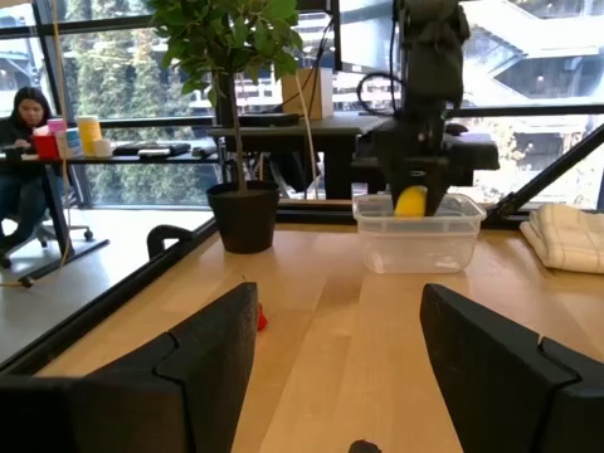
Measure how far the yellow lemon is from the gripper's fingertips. The gap is 44.7 cm.
